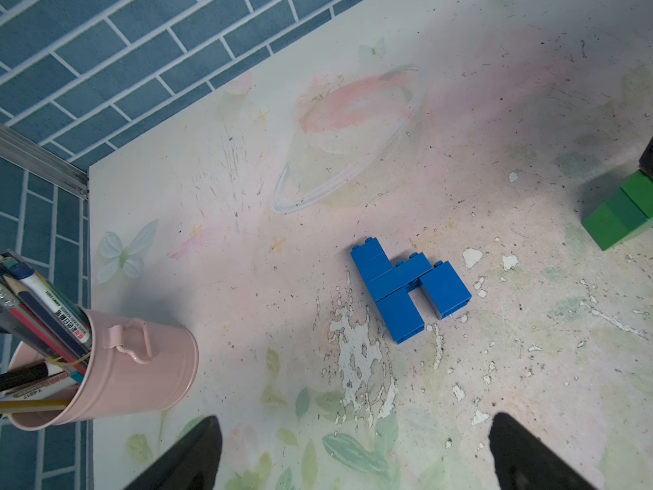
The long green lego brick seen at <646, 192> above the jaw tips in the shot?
yes
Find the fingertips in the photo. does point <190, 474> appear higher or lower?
lower
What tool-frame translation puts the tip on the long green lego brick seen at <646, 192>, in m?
right: 0.206; up: 0.041; forward: 0.133
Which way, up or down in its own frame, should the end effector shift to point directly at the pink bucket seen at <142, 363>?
down
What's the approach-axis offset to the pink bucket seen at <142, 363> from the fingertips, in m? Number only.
0.126
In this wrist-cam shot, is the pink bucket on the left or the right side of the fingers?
left
